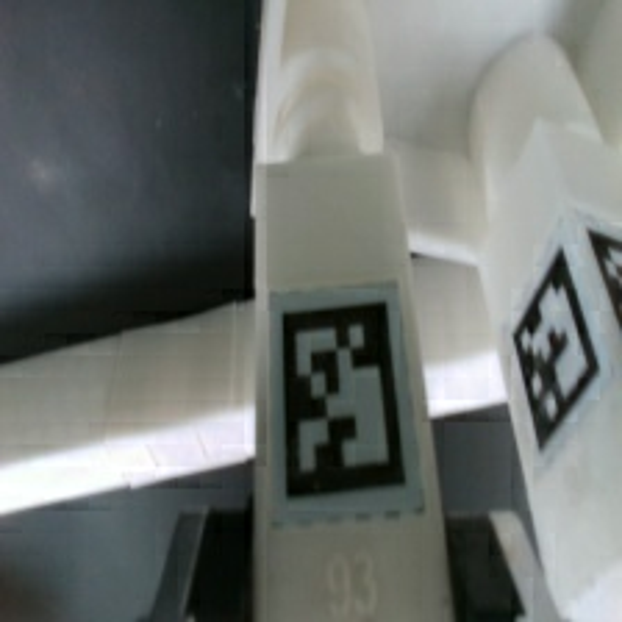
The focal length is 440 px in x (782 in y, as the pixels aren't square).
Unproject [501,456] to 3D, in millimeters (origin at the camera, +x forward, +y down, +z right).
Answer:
(257, 50, 108)

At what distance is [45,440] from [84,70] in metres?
0.089

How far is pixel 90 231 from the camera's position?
0.166 meters

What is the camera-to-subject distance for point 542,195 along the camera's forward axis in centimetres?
11.2

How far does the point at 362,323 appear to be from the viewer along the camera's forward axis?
3.00 inches

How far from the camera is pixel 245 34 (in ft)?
0.442

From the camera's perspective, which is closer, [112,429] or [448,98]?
[448,98]

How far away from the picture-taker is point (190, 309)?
0.187 m

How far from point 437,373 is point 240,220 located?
81 millimetres

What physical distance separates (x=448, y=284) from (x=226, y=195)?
0.291 ft

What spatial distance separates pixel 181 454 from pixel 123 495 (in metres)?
0.099

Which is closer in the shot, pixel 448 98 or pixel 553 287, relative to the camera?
pixel 553 287

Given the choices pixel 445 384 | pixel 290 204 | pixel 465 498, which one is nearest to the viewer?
pixel 290 204

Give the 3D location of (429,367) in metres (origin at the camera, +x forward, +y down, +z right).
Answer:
(0.164, 0.013, 0.043)

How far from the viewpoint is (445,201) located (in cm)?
14.6

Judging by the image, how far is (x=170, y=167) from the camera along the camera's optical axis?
0.155 metres

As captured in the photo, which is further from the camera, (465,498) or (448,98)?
(465,498)

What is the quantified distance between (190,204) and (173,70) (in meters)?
0.031

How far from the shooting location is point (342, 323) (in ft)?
0.250

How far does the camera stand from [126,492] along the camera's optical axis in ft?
0.831

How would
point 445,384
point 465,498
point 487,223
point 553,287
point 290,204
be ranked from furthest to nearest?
1. point 465,498
2. point 445,384
3. point 487,223
4. point 553,287
5. point 290,204

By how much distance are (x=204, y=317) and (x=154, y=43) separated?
71mm

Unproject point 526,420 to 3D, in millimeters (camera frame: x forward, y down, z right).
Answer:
(112, 16, 53)
